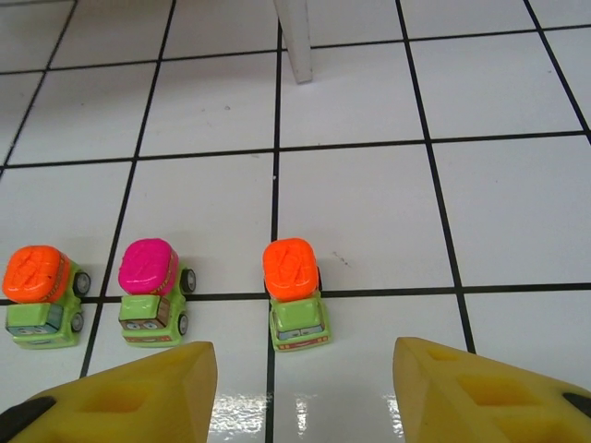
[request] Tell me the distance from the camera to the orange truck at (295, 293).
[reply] 6.6 inches
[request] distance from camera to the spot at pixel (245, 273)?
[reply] 8.2 inches
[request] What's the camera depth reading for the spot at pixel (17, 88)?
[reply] 11.8 inches
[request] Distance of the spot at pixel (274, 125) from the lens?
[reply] 10.1 inches
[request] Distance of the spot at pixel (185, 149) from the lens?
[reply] 10.0 inches
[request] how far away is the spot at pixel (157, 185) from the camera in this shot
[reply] 9.5 inches
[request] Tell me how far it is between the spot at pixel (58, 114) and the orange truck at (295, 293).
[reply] 9.7 inches
